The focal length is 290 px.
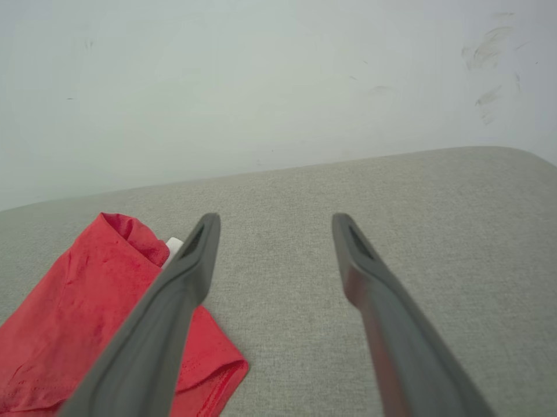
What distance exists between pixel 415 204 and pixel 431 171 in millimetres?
92

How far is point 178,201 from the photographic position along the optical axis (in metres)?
0.436

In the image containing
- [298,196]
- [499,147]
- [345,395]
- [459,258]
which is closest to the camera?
[345,395]

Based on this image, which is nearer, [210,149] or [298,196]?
[298,196]

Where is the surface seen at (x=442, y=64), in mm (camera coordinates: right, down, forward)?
(301, -265, 511)

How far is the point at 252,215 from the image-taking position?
368 mm

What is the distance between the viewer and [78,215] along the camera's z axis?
0.466 meters

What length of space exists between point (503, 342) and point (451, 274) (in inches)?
2.55

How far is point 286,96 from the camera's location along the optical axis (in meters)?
0.561

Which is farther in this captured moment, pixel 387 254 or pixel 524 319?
pixel 387 254

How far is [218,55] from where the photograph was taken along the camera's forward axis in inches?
20.66

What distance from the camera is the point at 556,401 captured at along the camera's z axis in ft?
0.560

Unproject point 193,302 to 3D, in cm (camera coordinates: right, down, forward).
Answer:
(-2.4, 2.7, 8.1)

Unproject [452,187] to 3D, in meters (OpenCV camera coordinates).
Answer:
(0.219, -0.027, 0.358)

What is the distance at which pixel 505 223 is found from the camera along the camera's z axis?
29.5 centimetres

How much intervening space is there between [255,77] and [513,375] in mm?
553

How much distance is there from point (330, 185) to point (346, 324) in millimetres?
214

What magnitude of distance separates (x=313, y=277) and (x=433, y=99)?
18.63 inches

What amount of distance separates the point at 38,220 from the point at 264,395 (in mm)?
512

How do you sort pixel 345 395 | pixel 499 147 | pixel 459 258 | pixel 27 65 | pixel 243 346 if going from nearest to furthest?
1. pixel 345 395
2. pixel 243 346
3. pixel 459 258
4. pixel 499 147
5. pixel 27 65

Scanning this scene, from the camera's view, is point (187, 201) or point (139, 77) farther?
point (139, 77)

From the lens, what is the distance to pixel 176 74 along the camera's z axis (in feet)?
1.798

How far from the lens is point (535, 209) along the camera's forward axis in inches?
12.10
